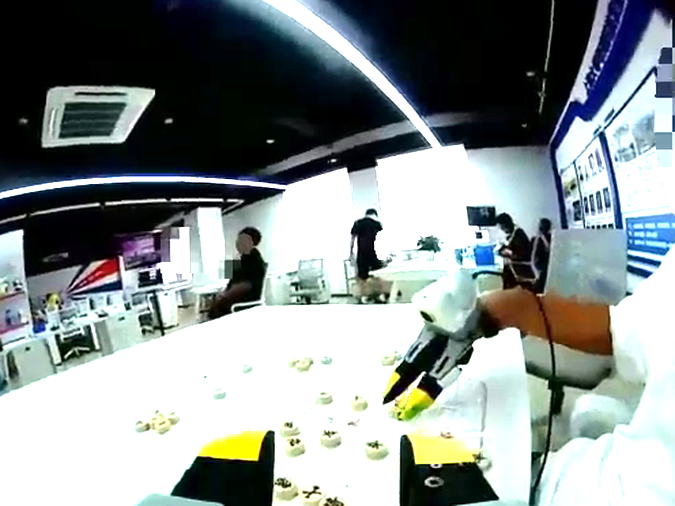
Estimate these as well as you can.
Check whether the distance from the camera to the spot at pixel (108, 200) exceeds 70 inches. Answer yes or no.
yes
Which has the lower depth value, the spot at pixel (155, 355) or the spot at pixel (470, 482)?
the spot at pixel (470, 482)
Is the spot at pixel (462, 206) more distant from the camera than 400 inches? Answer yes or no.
no
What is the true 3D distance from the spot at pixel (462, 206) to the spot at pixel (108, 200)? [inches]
248.5 inches
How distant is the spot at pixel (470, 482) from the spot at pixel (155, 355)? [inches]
36.4 inches
